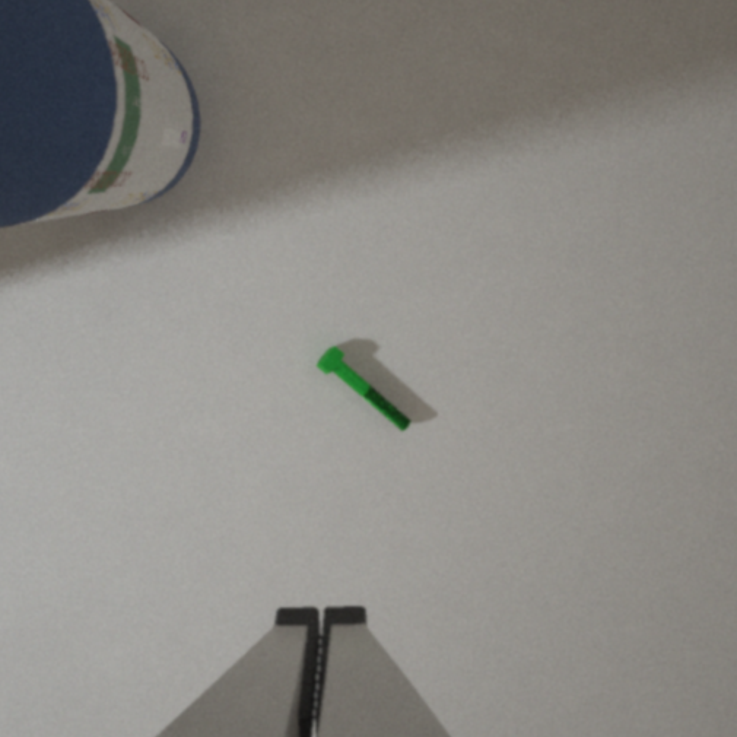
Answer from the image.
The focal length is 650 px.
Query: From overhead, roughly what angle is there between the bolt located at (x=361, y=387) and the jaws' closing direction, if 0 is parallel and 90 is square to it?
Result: 44 deg
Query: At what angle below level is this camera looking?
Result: 73 deg
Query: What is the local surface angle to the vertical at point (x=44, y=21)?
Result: 27 deg
